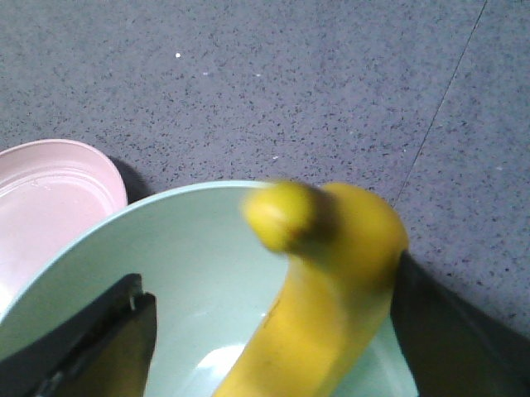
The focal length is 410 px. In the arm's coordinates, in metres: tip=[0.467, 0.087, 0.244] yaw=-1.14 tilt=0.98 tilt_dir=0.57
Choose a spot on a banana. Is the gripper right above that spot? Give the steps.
Banana: pixel (343, 239)
Going straight down, the gripper lands at: (292, 334)
Offset right in the picture ≈ 0.022 m
Offset up in the picture ≈ 0.013 m
Picture right, in the arm's axes = (cos(yaw), sin(yaw)) = (cos(-1.14), sin(-1.14)) = (0.418, -0.909)
Picture up, in the arm's axes = (-sin(yaw), cos(yaw)) = (0.909, 0.418)
Move = offset right × picture right + offset up × picture up = 0.022 × (0.418, -0.909) + 0.013 × (0.909, 0.418) = (0.021, -0.015) m
Goal = tip + move = (0.467, 0.087) + (0.021, -0.015) = (0.488, 0.072) m
Length of the move = √(0.021² + (-0.015)²) = 0.026 m
Lined up (within 0.02 m)? 0.026 ≥ 0.02, so no
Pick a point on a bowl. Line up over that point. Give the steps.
Bowl: pixel (185, 237)
Going straight down, the gripper lands at: (292, 334)
Offset right in the picture ≈ -0.057 m
Offset up in the picture ≈ 0.059 m
Picture right, in the arm's axes = (cos(yaw), sin(yaw)) = (cos(-1.14), sin(-1.14)) = (0.418, -0.909)
Picture up, in the arm's axes = (-sin(yaw), cos(yaw)) = (0.909, 0.418)
Move = offset right × picture right + offset up × picture up = -0.057 × (0.418, -0.909) + 0.059 × (0.909, 0.418) = (0.030, 0.076) m
Goal = tip + move = (0.467, 0.087) + (0.030, 0.076) = (0.497, 0.163) m
Length of the move = √(0.030² + 0.076²) = 0.082 m
Already lined up (within 0.02 m)? 0.082 ≥ 0.02, so no
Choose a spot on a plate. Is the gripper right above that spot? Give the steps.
Plate: pixel (60, 185)
Going straight down, the gripper lands at: (292, 334)
Offset right in the picture ≈ -0.200 m
Offset up in the picture ≈ 0.156 m
Picture right, in the arm's axes = (cos(yaw), sin(yaw)) = (cos(-1.14), sin(-1.14)) = (0.418, -0.909)
Picture up, in the arm's axes = (-sin(yaw), cos(yaw)) = (0.909, 0.418)
Move = offset right × picture right + offset up × picture up = -0.200 × (0.418, -0.909) + 0.156 × (0.909, 0.418) = (0.058, 0.247) m
Goal = tip + move = (0.467, 0.087) + (0.058, 0.247) = (0.525, 0.334) m
Length of the move = √(0.058² + 0.247²) = 0.254 m
Lined up (within 0.02 m)? 0.254 ≥ 0.02, so no
